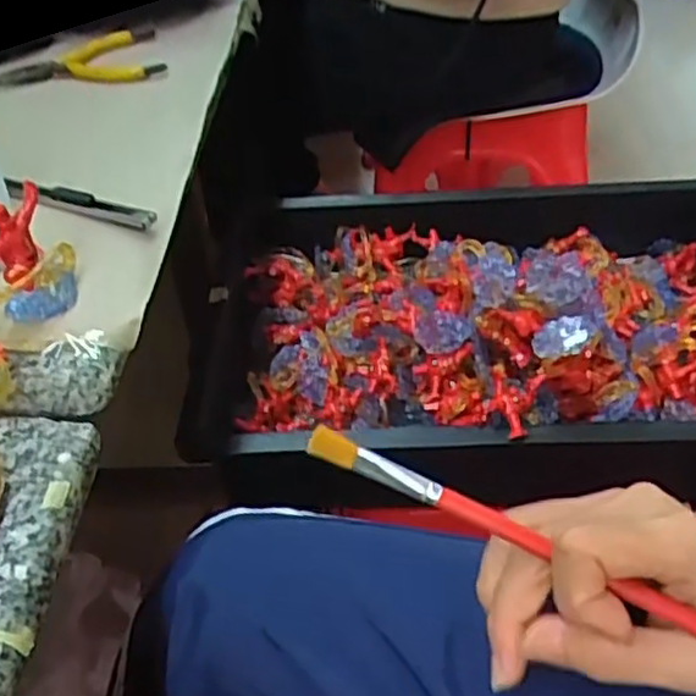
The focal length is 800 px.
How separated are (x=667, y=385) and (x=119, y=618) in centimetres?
80.2

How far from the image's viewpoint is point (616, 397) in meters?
0.51

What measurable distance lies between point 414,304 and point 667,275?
0.844ft

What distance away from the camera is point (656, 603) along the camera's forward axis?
27.3 centimetres

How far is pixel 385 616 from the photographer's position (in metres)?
0.34

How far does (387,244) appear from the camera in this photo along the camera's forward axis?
0.74m

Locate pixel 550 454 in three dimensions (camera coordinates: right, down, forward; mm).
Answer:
(128, 68, 507)

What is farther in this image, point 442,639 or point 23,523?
point 442,639

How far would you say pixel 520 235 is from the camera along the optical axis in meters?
0.78

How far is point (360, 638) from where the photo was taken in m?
0.33

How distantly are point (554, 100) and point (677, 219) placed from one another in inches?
13.96

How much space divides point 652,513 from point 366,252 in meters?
0.48

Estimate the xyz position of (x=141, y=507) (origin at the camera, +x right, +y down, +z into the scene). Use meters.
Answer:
(-0.288, 0.222, 1.100)

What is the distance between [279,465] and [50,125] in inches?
12.58

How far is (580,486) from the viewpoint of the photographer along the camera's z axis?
0.53 meters

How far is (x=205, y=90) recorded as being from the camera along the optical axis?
576 mm

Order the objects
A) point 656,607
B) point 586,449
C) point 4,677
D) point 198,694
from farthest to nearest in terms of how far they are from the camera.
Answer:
point 586,449 → point 198,694 → point 656,607 → point 4,677

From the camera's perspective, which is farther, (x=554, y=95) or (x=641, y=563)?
(x=554, y=95)

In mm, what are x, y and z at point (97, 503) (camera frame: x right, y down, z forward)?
(-346, 215, 1089)

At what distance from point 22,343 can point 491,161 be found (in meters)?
0.99

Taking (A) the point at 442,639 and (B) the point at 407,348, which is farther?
(B) the point at 407,348

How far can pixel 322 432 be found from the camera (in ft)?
0.95

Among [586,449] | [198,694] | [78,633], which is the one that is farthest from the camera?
[78,633]
